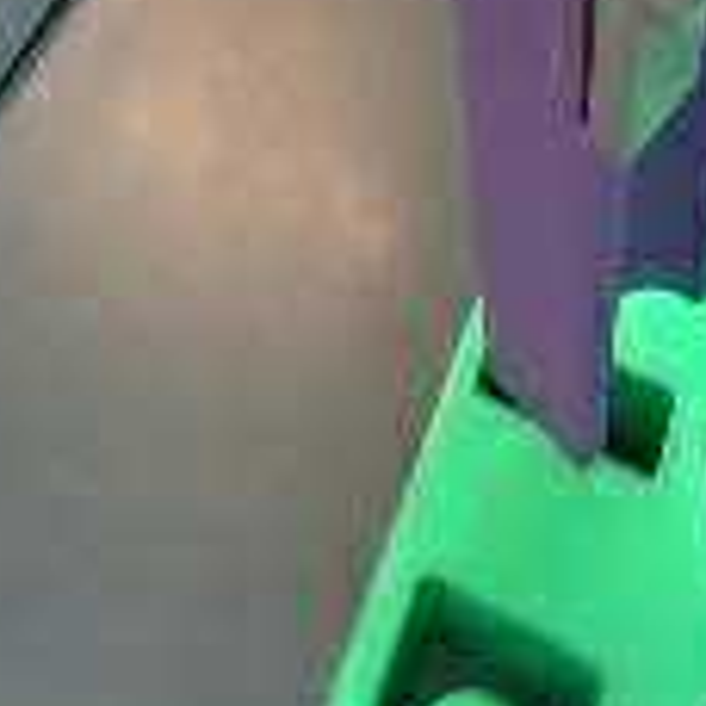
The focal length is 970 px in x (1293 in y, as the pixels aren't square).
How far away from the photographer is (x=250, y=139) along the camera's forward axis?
44.6cm

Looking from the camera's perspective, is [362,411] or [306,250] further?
[306,250]

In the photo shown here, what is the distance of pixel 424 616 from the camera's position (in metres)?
0.332

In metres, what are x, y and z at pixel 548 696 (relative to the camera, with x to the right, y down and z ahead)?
(0.067, 0.087, 0.332)

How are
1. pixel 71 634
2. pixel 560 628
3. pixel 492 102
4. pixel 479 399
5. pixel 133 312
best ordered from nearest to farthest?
pixel 492 102
pixel 560 628
pixel 479 399
pixel 71 634
pixel 133 312

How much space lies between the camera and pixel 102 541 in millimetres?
382

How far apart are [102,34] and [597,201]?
367mm

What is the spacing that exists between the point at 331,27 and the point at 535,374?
27.5 centimetres

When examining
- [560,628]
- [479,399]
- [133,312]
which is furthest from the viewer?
[133,312]

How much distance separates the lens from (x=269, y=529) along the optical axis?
1.240ft

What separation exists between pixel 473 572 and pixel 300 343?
0.124 m

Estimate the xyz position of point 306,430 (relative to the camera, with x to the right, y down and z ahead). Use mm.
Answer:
(-17, 22, 391)

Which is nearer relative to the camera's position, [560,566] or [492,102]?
[492,102]

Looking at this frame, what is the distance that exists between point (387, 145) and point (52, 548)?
185mm

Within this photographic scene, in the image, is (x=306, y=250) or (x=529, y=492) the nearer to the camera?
(x=529, y=492)

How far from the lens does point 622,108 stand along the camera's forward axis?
0.132 metres

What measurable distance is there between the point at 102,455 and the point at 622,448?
0.201 meters

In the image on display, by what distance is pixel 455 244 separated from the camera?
0.416 metres

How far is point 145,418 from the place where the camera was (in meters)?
0.399

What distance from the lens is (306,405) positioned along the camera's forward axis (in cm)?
39.5

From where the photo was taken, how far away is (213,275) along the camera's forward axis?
421mm

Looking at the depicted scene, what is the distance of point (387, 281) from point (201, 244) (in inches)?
3.22

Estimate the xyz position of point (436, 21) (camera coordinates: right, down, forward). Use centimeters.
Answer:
(4.1, -12.2, 46.5)
